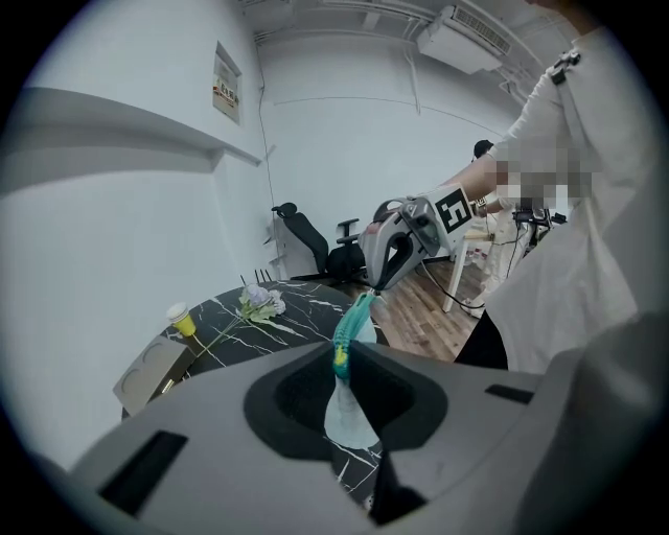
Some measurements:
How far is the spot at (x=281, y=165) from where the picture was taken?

1.44 m

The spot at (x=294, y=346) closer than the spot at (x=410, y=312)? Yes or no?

yes

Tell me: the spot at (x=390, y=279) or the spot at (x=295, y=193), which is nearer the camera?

the spot at (x=390, y=279)

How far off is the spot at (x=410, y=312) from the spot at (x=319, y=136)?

2.02 m

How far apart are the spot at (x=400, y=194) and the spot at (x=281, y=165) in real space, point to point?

1.37 m

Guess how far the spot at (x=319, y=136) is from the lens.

1.36 m

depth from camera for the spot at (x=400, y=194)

1.70 m

